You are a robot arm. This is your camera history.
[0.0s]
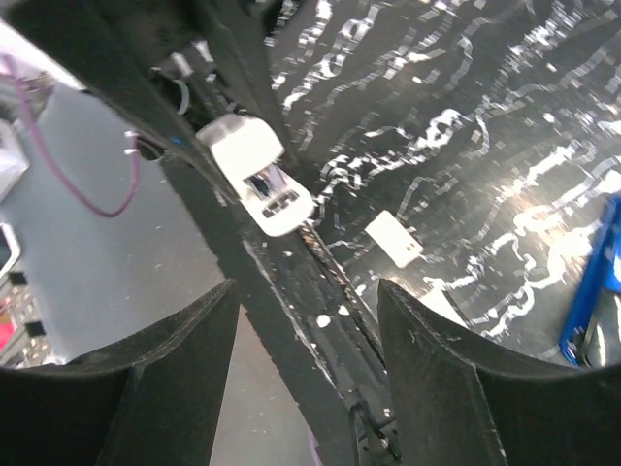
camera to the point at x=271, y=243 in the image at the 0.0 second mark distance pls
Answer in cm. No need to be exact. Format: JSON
{"estimate_cm": 48}
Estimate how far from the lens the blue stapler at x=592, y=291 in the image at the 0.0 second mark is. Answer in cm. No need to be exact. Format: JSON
{"estimate_cm": 32}
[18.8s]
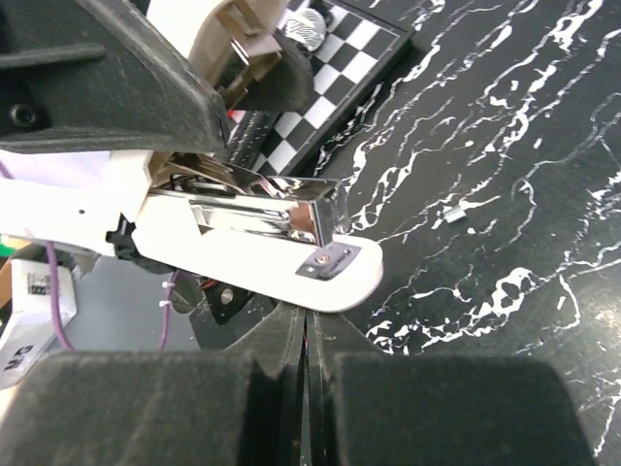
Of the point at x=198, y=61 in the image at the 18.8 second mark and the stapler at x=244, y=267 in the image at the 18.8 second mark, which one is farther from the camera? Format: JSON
{"estimate": "stapler at x=244, y=267 in the image at the 18.8 second mark"}
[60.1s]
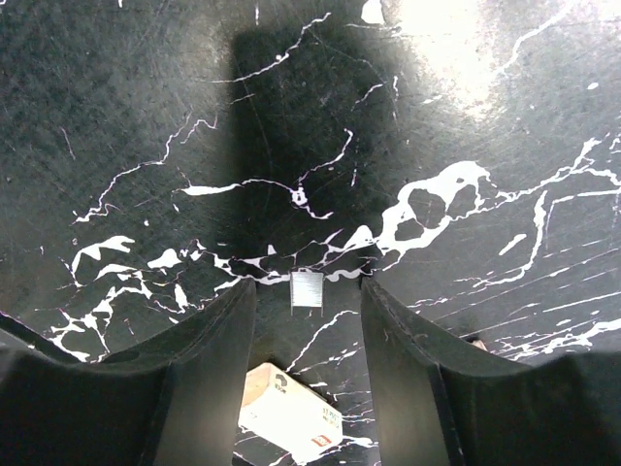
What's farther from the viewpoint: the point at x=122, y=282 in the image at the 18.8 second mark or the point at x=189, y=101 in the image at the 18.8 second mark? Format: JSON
{"estimate": "point at x=122, y=282 in the image at the 18.8 second mark"}
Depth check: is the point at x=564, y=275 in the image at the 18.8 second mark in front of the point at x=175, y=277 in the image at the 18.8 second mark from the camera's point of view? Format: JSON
{"estimate": true}
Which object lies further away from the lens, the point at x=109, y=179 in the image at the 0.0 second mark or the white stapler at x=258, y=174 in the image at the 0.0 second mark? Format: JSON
{"estimate": "point at x=109, y=179 in the image at the 0.0 second mark"}
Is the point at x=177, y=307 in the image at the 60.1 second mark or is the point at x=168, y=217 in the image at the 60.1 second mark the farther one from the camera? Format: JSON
{"estimate": "point at x=177, y=307 in the image at the 60.1 second mark"}
